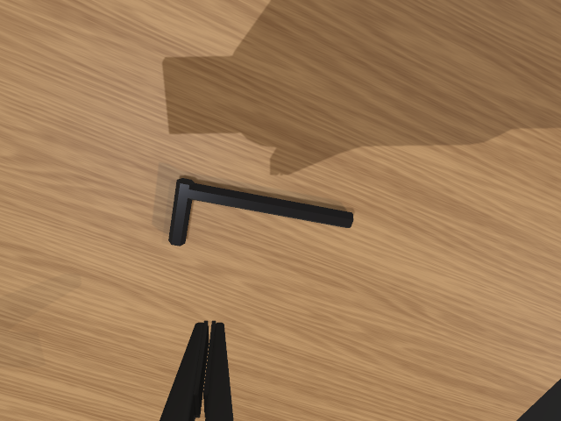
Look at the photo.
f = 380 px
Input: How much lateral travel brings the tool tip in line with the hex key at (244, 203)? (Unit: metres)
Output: 0.010 m to the right.
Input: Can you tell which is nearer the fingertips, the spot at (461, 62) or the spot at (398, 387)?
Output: The spot at (461, 62).
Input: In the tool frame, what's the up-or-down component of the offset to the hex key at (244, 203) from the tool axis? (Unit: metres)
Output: 0.006 m up.
